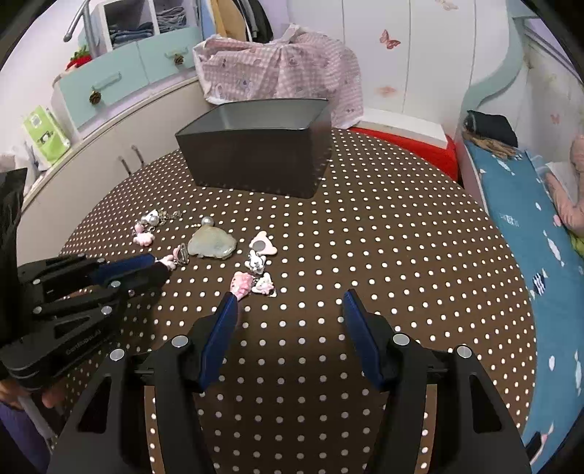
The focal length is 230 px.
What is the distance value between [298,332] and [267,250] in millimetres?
64

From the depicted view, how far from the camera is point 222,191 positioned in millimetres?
232

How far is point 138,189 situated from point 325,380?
0.329m

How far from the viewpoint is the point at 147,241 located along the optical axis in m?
0.188

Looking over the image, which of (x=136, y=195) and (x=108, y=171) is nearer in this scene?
(x=136, y=195)

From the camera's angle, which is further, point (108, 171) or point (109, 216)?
point (108, 171)

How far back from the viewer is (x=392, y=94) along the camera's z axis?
1.083 metres

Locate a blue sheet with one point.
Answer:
(529, 237)

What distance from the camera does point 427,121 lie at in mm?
1075

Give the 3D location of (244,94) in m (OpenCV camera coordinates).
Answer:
(-0.180, -0.609, 0.770)

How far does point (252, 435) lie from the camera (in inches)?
3.60

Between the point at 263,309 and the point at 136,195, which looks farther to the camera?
the point at 136,195

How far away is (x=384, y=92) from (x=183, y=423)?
1591 millimetres

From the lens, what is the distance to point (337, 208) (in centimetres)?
19.4

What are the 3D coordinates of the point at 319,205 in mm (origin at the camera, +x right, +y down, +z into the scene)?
(28, -33, 198)

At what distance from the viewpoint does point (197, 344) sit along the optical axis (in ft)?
0.246

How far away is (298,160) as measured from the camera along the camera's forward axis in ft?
0.577

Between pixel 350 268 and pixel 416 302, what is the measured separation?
5.4cm
